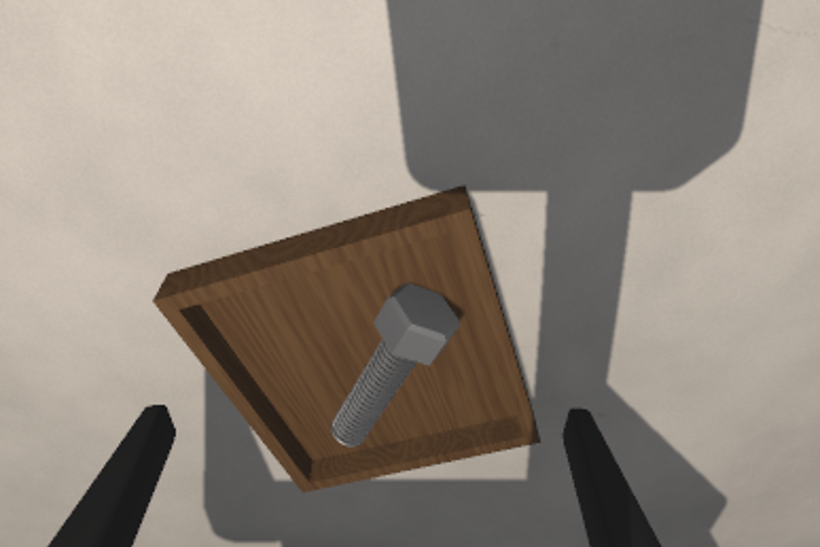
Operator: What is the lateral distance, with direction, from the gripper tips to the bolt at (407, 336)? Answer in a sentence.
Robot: The side offset from the fingertips to the bolt at (407, 336) works out to 0.4 inches right.
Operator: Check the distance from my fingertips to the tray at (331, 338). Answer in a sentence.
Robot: The tray at (331, 338) is located 1.2 inches from the end effector's fingertips.
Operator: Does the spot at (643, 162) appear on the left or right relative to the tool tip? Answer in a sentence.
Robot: To center on the spot at (643, 162), the arm must translate right.
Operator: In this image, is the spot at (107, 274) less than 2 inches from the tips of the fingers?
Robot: No.
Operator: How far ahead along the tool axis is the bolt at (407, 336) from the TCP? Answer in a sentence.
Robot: Along the tool axis, the bolt at (407, 336) sits beyond the tool tip by 0.4 inches.
